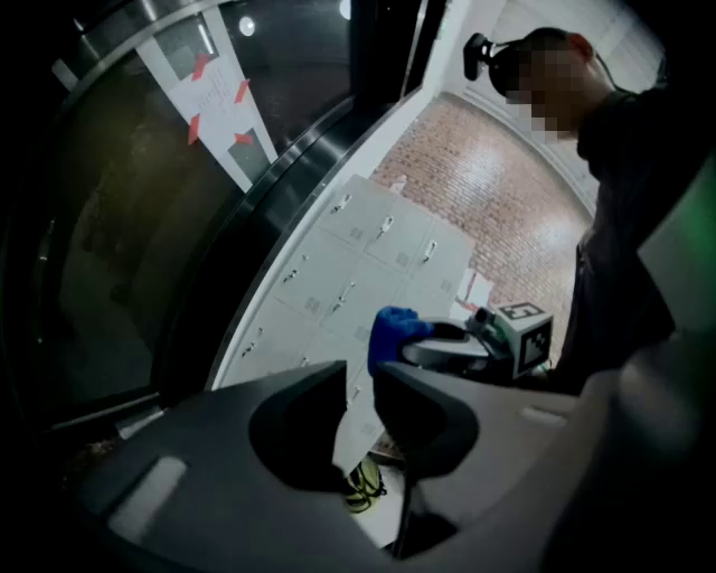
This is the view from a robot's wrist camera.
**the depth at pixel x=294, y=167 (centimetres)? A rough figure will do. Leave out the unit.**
74

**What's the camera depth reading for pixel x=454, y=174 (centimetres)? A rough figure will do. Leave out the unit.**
151

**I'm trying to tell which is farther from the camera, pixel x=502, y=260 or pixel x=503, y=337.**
pixel x=502, y=260

